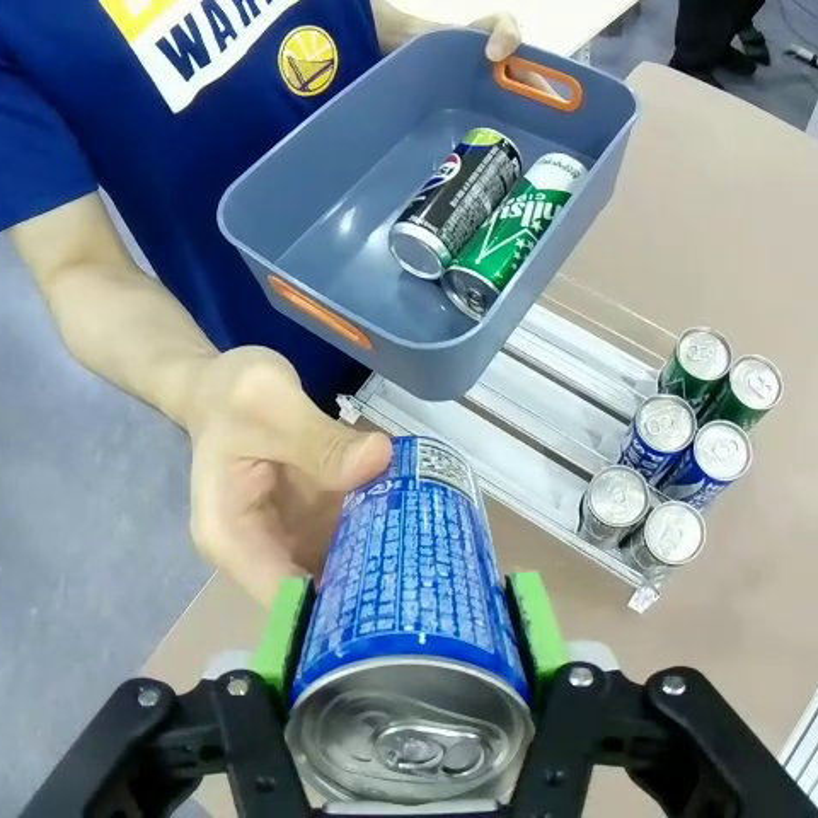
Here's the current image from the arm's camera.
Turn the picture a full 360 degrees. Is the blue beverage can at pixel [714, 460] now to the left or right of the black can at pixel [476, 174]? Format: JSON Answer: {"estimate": "right"}
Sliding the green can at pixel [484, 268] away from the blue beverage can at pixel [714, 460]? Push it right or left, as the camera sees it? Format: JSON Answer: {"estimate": "left"}
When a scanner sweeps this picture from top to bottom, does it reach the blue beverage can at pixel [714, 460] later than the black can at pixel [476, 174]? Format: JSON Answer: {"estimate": "yes"}
